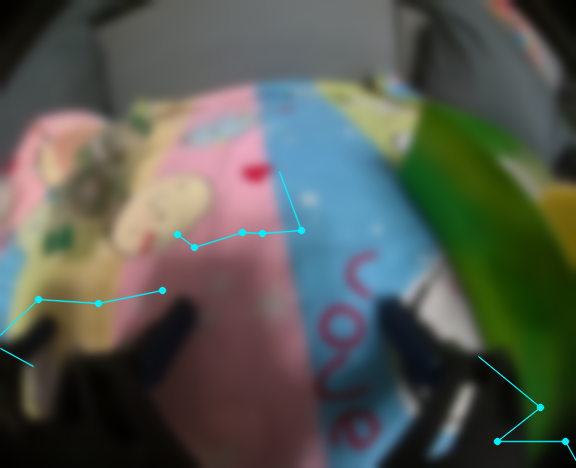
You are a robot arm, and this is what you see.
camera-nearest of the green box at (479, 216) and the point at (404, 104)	The green box at (479, 216)
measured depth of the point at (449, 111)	0.116 m
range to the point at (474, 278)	0.096 m
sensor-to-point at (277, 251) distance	0.129 m
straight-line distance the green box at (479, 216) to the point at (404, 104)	0.356 m
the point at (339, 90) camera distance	0.359 m
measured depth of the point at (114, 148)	0.159 m
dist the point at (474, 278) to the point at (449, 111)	0.123 m
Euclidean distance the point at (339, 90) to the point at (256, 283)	0.409 m
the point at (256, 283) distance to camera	0.116 m
